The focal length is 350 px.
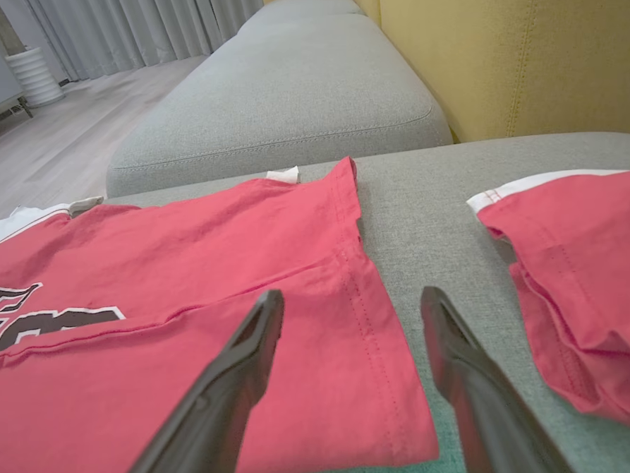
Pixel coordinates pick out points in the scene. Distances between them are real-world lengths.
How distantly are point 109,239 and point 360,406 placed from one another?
0.731 ft

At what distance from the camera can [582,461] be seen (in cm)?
10.6

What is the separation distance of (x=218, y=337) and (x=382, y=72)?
59.6 cm

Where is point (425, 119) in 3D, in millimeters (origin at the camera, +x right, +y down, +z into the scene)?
(162, -170, 512)

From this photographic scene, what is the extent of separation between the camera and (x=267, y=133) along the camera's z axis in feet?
1.73

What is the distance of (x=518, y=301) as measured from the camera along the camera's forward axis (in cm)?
16.3

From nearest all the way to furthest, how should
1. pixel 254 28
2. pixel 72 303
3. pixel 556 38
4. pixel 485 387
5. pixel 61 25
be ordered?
pixel 485 387
pixel 72 303
pixel 556 38
pixel 254 28
pixel 61 25

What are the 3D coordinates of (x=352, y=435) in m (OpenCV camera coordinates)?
(0.013, 0.072, 0.118)

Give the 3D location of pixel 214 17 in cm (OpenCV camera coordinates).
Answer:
(-84.6, -186.4, 320.2)

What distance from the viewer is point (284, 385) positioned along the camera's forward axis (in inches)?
5.48

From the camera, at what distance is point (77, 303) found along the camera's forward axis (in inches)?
8.37

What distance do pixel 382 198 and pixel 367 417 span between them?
17.4cm

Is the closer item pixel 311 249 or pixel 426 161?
pixel 311 249

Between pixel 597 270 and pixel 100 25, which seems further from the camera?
pixel 100 25

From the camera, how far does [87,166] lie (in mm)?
1597

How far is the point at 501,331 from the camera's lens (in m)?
0.15

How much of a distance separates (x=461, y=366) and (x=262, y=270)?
0.493 feet

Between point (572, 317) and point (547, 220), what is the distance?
0.05 m

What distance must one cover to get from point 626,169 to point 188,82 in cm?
80.9

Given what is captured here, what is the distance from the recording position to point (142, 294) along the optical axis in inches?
8.18

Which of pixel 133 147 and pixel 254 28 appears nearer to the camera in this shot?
pixel 133 147

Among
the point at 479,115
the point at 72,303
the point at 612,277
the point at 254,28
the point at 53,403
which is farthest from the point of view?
the point at 254,28

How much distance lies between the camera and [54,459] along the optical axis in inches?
5.48
